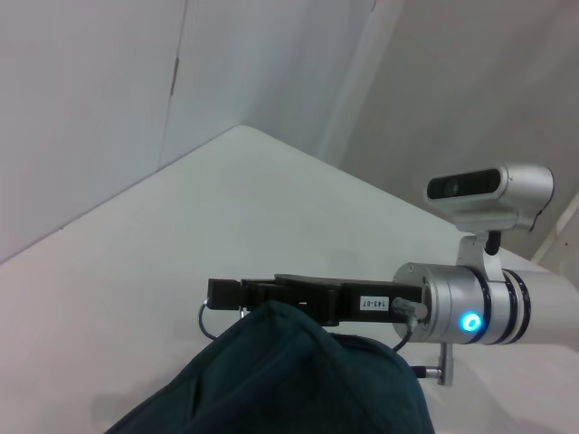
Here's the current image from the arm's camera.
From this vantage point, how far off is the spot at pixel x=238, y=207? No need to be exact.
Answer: 26 inches.
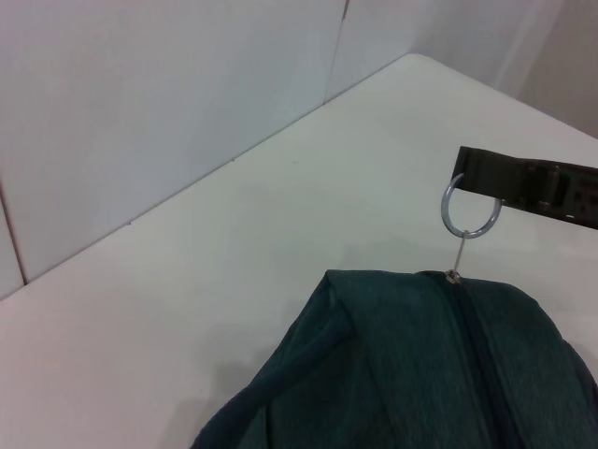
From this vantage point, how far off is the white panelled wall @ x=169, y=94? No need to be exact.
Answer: 17 inches.
